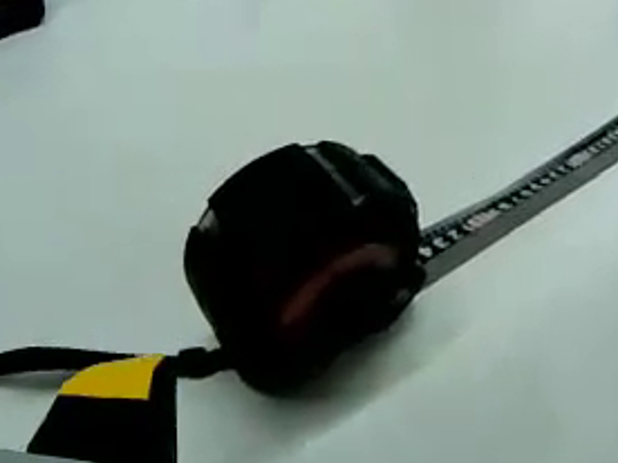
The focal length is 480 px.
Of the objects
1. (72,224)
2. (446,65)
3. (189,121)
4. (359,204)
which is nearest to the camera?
(359,204)

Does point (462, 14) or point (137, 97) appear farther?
point (462, 14)

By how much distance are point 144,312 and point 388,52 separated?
29.3 centimetres

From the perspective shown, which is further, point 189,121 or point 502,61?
point 502,61

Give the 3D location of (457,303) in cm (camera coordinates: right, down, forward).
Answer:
(6.8, 3.5, 21.4)

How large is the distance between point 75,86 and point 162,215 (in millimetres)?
166

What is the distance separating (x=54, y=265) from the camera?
0.725 feet

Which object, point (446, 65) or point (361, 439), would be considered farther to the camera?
point (446, 65)

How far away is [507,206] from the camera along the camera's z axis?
245 millimetres

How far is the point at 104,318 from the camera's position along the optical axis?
20.4cm

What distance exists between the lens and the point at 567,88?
355mm

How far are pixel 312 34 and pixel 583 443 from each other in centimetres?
37.1

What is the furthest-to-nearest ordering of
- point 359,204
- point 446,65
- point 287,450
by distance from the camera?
point 446,65 → point 287,450 → point 359,204

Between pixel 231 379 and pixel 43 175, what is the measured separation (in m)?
0.176

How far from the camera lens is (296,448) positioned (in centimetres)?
17.0

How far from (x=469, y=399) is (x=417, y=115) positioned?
205 mm

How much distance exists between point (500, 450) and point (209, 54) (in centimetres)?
34.1

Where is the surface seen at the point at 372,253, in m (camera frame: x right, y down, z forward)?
(0.020, 0.007, 0.152)

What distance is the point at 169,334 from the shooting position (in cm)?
20.1

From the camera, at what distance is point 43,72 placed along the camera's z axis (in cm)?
34.1

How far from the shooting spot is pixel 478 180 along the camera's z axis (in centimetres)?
27.3

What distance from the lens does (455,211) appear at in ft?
0.835

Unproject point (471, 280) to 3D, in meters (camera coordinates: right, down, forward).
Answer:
(0.078, 0.026, 0.223)
